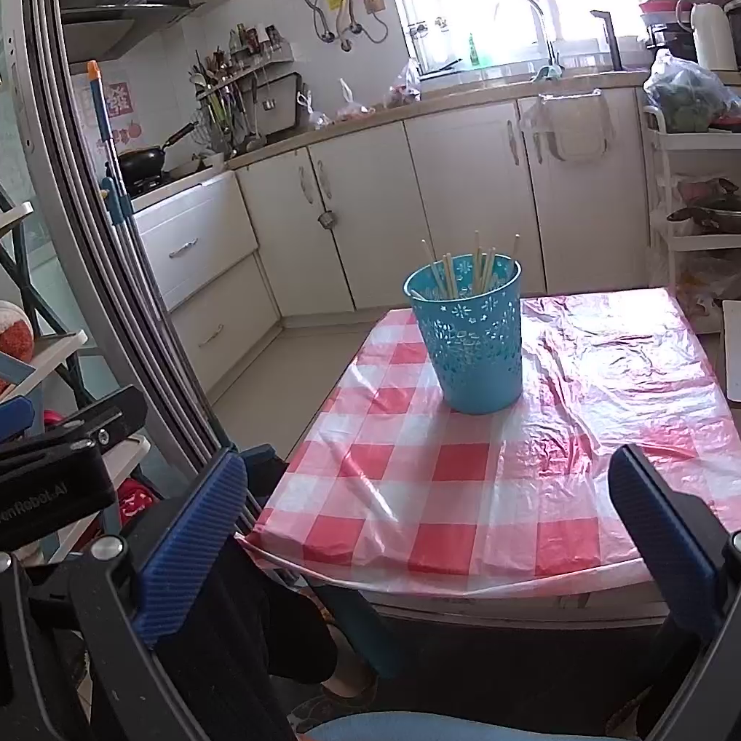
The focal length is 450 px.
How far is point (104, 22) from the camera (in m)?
1.030
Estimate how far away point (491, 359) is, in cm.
48.7
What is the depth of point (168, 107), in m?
1.793
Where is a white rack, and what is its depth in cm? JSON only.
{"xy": [660, 144], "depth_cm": 96.6}
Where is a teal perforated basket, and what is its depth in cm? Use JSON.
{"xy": [470, 335], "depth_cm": 46.7}
